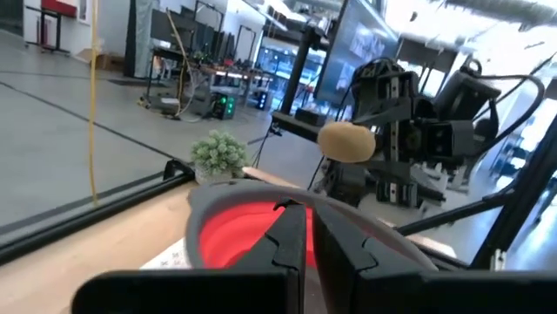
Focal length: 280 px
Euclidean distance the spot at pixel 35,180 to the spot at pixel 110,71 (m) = 5.01
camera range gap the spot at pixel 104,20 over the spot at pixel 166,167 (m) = 5.01
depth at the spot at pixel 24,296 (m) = 0.33
